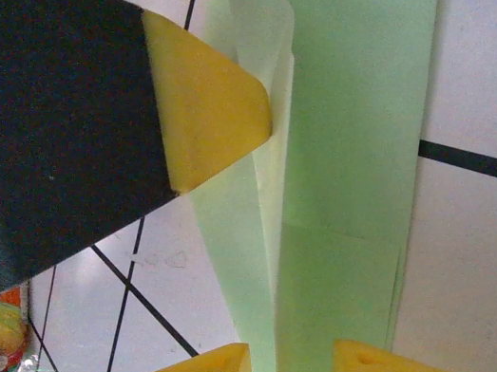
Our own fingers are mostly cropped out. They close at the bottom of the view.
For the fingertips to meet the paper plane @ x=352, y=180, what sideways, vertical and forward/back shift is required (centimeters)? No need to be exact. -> 2 to the right, 4 up and 3 forward
